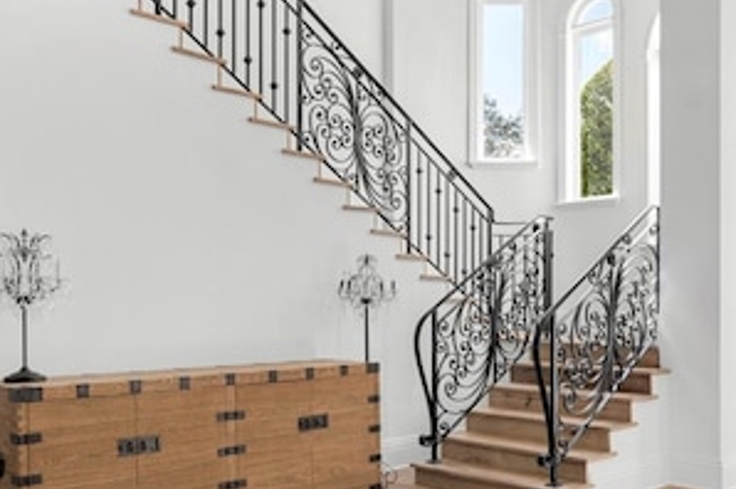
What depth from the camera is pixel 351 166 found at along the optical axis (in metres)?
7.28

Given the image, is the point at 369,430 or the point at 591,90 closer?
the point at 369,430

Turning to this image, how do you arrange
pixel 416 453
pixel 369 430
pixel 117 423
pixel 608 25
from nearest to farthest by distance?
pixel 117 423 → pixel 369 430 → pixel 416 453 → pixel 608 25

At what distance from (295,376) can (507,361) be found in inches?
90.9

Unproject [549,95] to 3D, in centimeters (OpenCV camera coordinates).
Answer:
(190, -154, 890)

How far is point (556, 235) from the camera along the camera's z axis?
878 centimetres

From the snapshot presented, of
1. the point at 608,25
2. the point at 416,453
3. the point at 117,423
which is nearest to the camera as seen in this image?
the point at 117,423

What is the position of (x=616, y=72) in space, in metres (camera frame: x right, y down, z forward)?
(2.47, -1.69, 8.44)

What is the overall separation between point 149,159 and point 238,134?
2.26ft

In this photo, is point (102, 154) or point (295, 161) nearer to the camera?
point (102, 154)

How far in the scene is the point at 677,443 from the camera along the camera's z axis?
596 centimetres

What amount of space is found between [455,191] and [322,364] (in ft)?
10.7

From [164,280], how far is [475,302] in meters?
2.58

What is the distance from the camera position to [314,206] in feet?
20.4

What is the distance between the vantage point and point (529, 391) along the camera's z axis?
21.0 ft

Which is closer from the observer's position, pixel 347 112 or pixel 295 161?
pixel 295 161

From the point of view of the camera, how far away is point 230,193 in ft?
19.0

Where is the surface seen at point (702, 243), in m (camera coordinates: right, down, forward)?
(2.39, -0.01, 5.97)

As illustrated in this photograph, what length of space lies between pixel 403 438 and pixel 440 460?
56 centimetres

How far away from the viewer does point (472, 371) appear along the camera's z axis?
6872mm

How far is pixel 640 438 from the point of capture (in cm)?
580

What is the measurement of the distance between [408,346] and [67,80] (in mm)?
3148

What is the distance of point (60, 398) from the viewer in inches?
170
